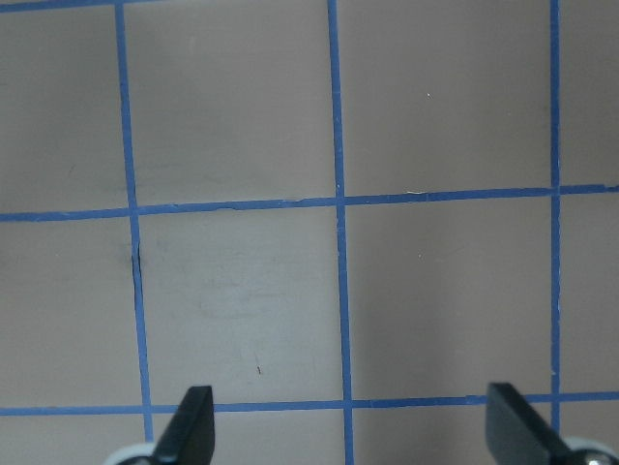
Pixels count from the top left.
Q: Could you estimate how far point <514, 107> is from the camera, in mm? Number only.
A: 494
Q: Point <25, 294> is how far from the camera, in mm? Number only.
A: 531
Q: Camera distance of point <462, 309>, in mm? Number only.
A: 512
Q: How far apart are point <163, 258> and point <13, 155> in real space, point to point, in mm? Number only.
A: 213
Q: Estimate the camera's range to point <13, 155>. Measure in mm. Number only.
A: 520
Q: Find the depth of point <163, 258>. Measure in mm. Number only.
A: 522
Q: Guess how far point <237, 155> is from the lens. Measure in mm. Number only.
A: 510
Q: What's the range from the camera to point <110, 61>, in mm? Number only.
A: 508
